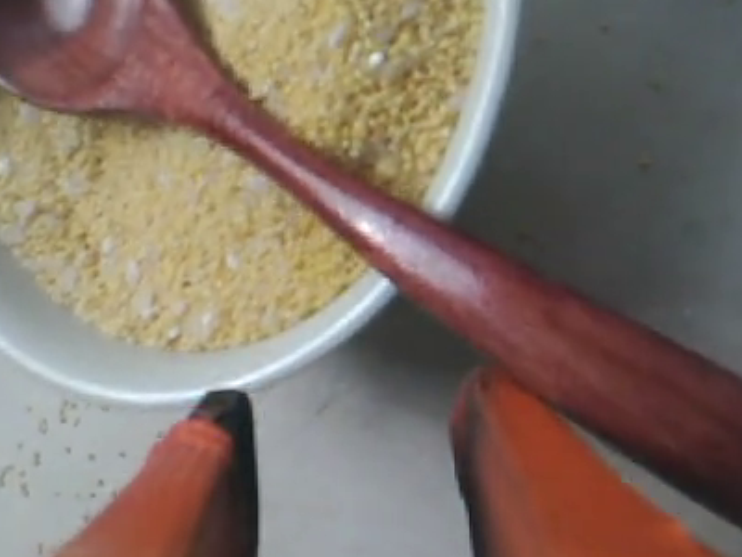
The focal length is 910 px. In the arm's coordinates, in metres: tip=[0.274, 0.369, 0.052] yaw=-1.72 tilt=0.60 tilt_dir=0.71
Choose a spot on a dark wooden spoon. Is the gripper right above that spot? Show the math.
Dark wooden spoon: at (67, 17)
Where the gripper would land: (505, 390)
Offset right in the picture ≈ -0.071 m
Offset up in the picture ≈ 0.069 m
Picture right, in the arm's axes = (cos(yaw), sin(yaw)) = (cos(-1.72), sin(-1.72)) = (-0.149, -0.989)
Picture up, in the arm's axes = (-sin(yaw), cos(yaw)) = (0.989, -0.149)
Move = offset right * picture right + offset up * picture up = -0.071 * (-0.149, -0.989) + 0.069 * (0.989, -0.149) = (0.079, 0.060) m
Target = tip + move = (0.274, 0.369) + (0.079, 0.060) = (0.353, 0.429) m
Distance to move = sqrt(0.079^2 + 0.060^2) = 0.099 m
Lined up (within 0.02 m)? 0.099 >= 0.02, so no
